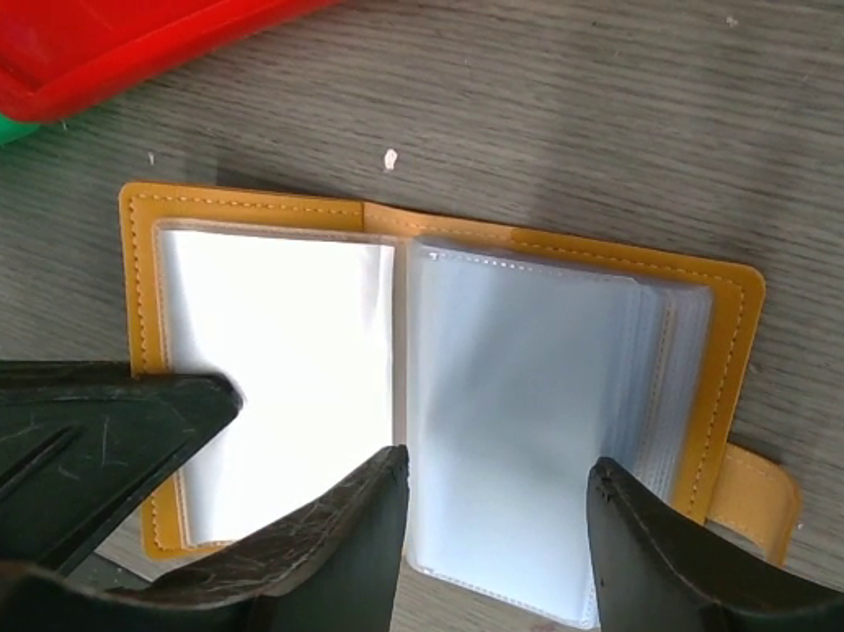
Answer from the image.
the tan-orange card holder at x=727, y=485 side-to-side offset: right by 0.055 m
